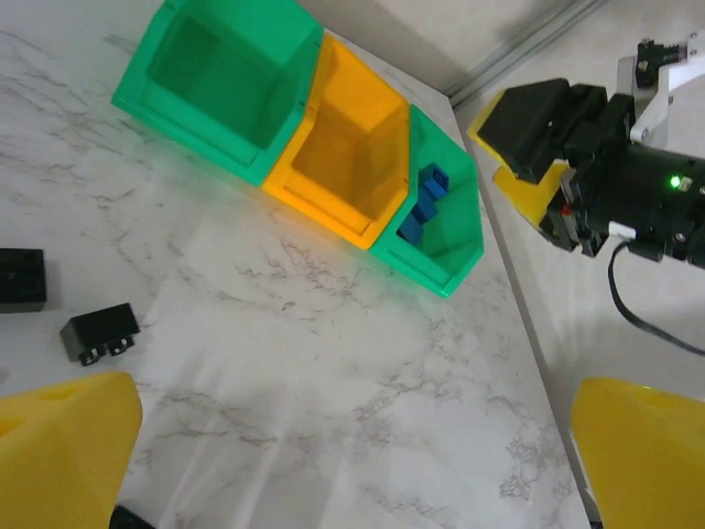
the green bin @ column 218, row 76 lateral side vs the fingertips:
left
the green bin @ column 218, row 76 forward distance from tips along the approach axis:
37 centimeters
